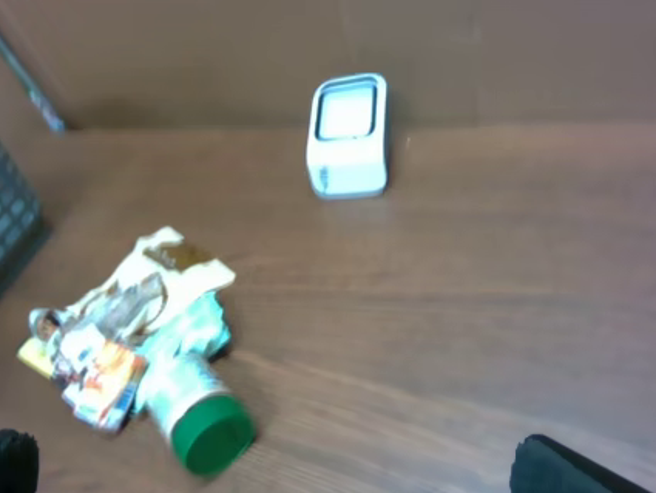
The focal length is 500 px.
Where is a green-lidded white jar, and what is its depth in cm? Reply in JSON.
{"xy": [199, 416], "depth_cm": 39.2}
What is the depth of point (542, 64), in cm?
53.9
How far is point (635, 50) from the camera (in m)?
0.492
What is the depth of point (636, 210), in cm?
46.1
